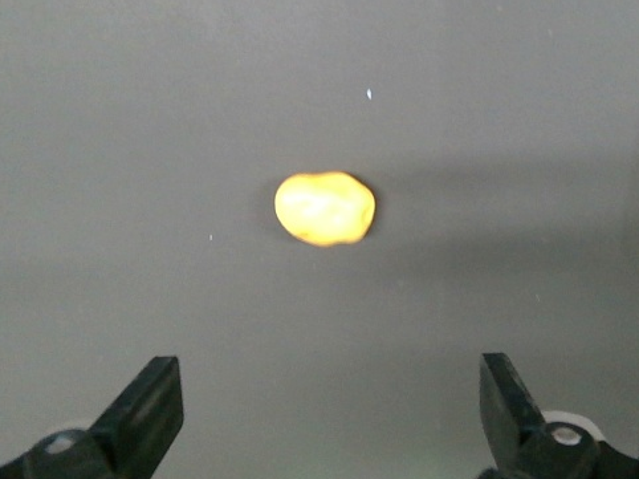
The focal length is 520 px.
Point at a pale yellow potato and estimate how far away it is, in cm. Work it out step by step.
Pixel: (326, 208)
Endpoints: (276, 213), (374, 205)
Size in the image = sqrt((374 - 276)^2 + (213 - 205)^2) = 98 px
Real size: about 9.1 cm
Depth = focal length * real size / size in the image = 520 * 9.1 / 98 = 48.3 cm
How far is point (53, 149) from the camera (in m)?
0.506
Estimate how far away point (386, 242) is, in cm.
53.1
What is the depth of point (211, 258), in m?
0.535
